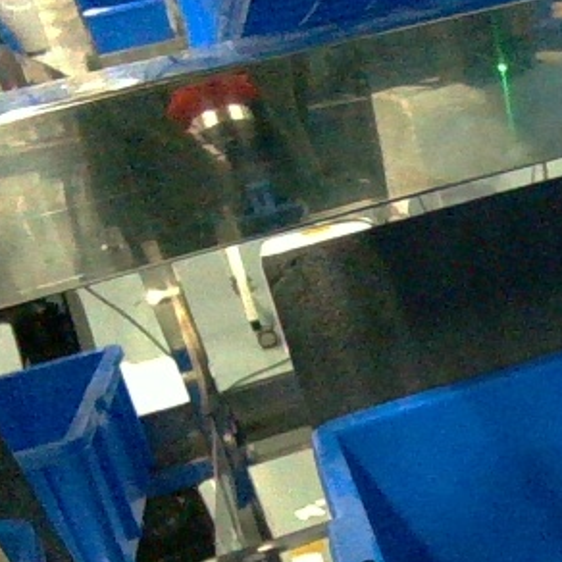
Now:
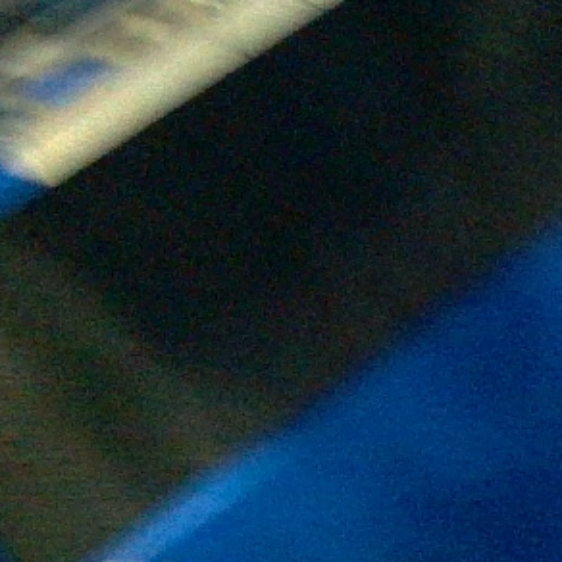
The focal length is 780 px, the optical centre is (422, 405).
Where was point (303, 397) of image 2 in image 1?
[470, 373]
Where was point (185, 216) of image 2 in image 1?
[453, 269]
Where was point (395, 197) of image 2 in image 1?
[549, 291]
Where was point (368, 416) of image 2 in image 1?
[500, 392]
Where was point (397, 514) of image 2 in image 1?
[493, 450]
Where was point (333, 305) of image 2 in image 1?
[501, 333]
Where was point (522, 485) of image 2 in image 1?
[560, 461]
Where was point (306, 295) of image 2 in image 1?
[491, 324]
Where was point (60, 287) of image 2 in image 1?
[386, 282]
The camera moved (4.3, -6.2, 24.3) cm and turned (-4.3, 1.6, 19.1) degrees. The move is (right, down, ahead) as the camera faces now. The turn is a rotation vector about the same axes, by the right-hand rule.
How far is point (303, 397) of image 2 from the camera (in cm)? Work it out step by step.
In image 1: (470, 373)
Lens distortion: small
Corrected for the turn = (470, 373) rotated by (4.3, -1.6, -19.1) degrees = (426, 305)
Shift in x = 426 - 303 = 123 px
Pixels from centre = 426 - 422 = 4 px
Depth = (focal length × move right - pixels from centre × move ahead) / shift = (780 × 4.3 - 4 × 24.3) / 123 = (3354 - 97.2) / 123 = 3256.8 / 123 = 26.5 cm
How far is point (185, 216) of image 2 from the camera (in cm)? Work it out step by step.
In image 1: (453, 269)
Lens distortion: small
Corrected for the turn = (453, 269) rotated by (4.3, -1.6, -19.1) degrees = (375, 210)
Shift in x = 375 - 185 = 190 px
Pixels from centre = 375 - 422 = -47 px
Depth = (focal length × move right - pixels from centre × move ahead) / shift = (780 × 4.3 - (-47) × 24.3) / 190 = (3354 - (-1142.1)) / 190 = 4496.1 / 190 = 23.7 cm
